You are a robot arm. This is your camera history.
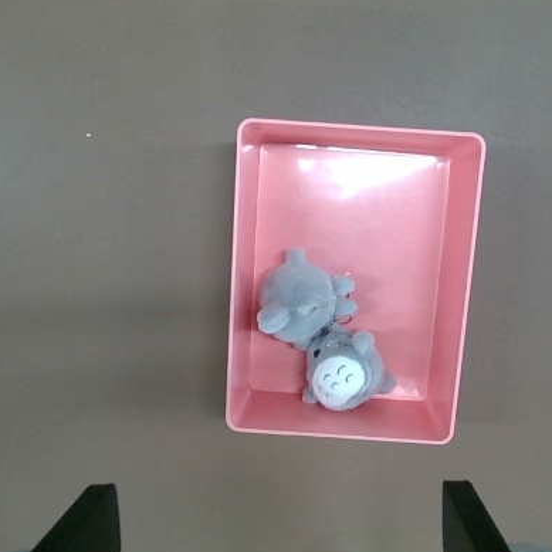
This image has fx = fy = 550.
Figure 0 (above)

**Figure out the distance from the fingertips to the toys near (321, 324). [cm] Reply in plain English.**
Looks like 44.6 cm.

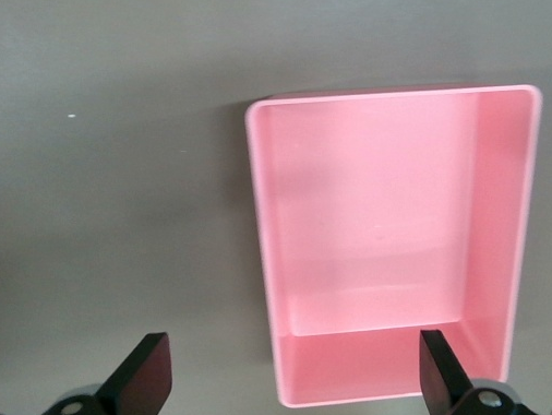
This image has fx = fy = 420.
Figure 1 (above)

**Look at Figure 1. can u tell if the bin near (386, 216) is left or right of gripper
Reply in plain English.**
Right!

